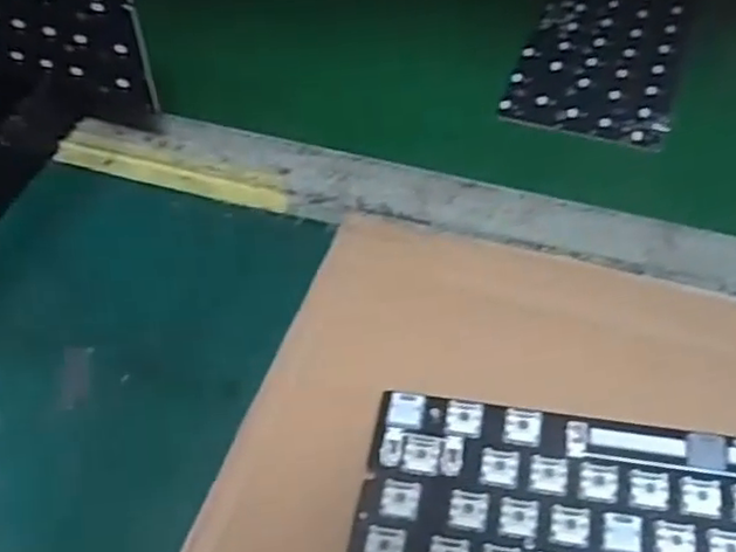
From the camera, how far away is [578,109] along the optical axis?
17.20 inches

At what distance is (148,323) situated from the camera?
37.0 centimetres

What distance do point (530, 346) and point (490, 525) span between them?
9.5 cm

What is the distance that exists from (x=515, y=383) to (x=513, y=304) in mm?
37

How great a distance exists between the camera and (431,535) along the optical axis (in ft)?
0.891

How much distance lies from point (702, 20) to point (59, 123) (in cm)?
106.4

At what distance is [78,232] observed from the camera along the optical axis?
0.409 m

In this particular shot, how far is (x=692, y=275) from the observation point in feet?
1.161

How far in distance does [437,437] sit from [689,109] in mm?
1141

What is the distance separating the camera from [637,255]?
1.196 ft

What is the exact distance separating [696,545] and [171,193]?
31.0 cm

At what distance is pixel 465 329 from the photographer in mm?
344

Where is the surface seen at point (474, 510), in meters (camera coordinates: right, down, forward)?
(0.040, 0.089, 0.275)

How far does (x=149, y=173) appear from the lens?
42.8 cm

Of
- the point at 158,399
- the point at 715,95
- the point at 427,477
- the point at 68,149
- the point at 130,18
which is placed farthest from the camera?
the point at 715,95

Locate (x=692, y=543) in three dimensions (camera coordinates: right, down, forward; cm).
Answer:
(11.8, 9.7, 25.9)

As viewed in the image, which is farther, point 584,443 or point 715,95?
point 715,95

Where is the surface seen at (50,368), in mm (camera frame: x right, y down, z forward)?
(-146, 45, 358)

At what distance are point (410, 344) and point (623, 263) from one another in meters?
0.113

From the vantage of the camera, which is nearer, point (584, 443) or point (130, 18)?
point (584, 443)

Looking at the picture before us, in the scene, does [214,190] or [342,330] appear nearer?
[342,330]

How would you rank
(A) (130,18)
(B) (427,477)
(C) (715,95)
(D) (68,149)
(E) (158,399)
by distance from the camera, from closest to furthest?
(B) (427,477), (E) (158,399), (A) (130,18), (D) (68,149), (C) (715,95)

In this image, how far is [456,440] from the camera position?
29.4cm
